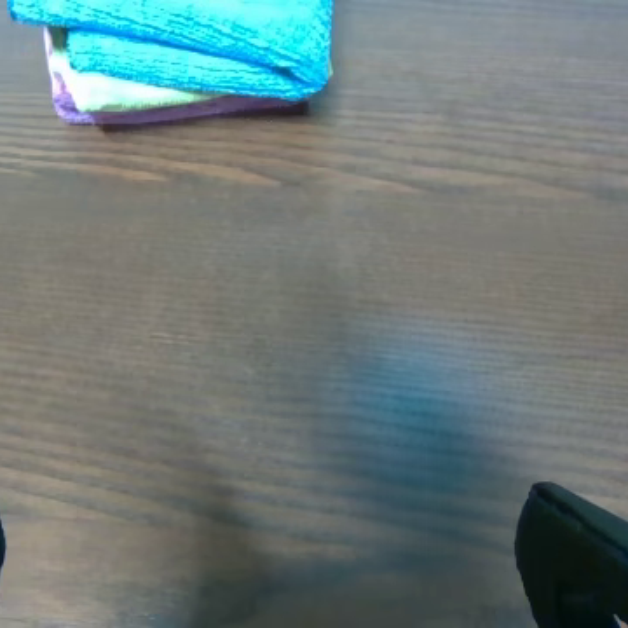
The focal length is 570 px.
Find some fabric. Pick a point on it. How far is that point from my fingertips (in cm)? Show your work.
Where the fingertips would meet: at (242, 515), depth ~ 9.5 cm
Fabric: at (227, 46), depth ~ 27.8 cm
Forward = object depth - fingertip depth = 27.8 - 9.5 = 18.3 cm
Right of the fingertips ~ -0.9 cm
Down from the fingertips ~ -16.6 cm
Distance = sqrt(forward**2 + right**2 + down**2) = sqrt(18.3**2 + (-0.9)**2 + (-16.6)**2) = 24.7 cm
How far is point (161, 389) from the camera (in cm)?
22.9
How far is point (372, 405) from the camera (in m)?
0.221
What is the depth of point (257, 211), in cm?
28.8
